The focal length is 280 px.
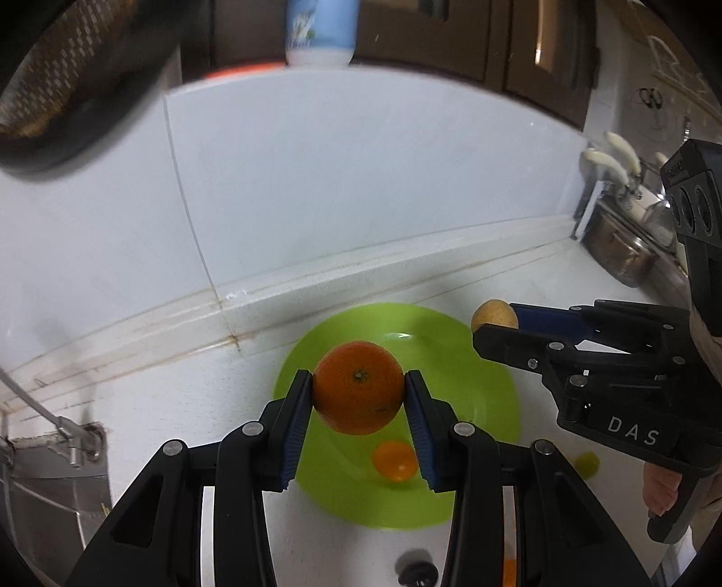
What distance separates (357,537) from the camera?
0.507 ft

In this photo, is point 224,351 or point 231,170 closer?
point 231,170

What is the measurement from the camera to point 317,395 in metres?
0.099

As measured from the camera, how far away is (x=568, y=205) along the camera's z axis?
43.8cm

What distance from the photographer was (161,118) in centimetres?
12.2

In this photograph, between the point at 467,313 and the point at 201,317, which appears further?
the point at 467,313

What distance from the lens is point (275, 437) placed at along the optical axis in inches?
2.79

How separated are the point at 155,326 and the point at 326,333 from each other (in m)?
0.179

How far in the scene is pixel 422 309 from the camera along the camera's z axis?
291mm

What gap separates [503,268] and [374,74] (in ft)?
1.098

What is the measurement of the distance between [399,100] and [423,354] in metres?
0.241

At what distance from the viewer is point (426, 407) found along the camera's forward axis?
0.085 metres

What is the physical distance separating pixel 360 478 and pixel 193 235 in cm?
23.7

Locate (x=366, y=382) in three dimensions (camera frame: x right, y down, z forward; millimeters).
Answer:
(3, 26, 93)

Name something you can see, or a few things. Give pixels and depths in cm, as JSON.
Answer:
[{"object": "small orange fruit", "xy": [394, 461], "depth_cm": 17.4}, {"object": "green plate", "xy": [488, 398], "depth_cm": 22.7}]

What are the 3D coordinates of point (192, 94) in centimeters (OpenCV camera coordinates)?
(-11.3, -14.5, 12.3)

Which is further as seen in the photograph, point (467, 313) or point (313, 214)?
point (467, 313)

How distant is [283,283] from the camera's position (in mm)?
275
